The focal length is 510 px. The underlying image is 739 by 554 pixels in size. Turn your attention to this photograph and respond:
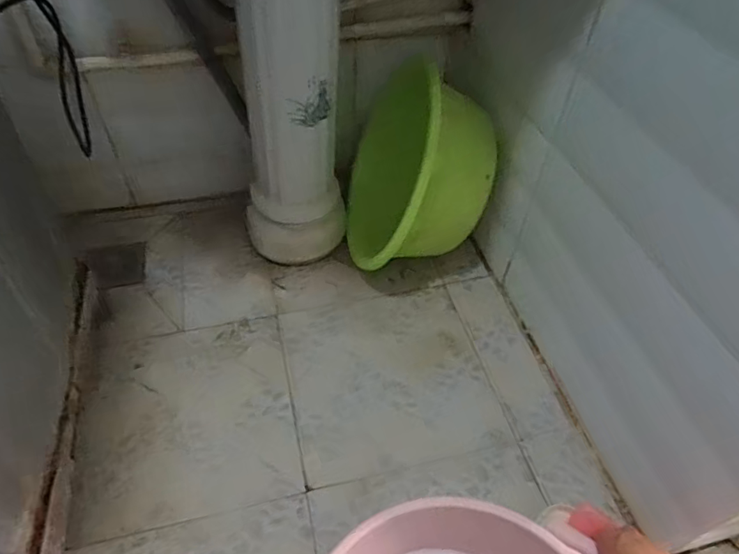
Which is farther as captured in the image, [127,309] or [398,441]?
[127,309]

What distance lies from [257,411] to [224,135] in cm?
57.4

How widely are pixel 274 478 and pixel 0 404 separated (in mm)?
327

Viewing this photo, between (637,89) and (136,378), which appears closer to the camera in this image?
(637,89)

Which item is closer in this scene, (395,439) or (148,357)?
(395,439)

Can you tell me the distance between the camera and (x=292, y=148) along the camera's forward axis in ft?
2.49

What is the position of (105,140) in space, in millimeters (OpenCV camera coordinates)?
(-477, -247, 914)

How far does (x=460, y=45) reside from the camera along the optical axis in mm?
906

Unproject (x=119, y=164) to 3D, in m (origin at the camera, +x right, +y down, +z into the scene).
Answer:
(-0.483, -0.216, 0.976)

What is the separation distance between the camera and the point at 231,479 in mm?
673

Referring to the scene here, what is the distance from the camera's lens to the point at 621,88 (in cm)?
54.5

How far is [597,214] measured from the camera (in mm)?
637

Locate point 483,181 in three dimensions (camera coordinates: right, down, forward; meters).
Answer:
(0.177, -0.148, 0.786)

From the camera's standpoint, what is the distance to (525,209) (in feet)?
2.60

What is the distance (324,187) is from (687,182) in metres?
0.54

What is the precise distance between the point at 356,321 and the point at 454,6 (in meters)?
0.57

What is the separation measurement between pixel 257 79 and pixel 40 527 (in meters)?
0.59

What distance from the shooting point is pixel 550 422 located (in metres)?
0.74

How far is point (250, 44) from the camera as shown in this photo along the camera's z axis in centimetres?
66.1

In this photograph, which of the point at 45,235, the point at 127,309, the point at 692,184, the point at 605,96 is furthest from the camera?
the point at 127,309

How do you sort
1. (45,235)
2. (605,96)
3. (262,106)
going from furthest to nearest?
(262,106), (45,235), (605,96)

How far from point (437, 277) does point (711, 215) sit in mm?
507

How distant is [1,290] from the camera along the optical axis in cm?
52.5
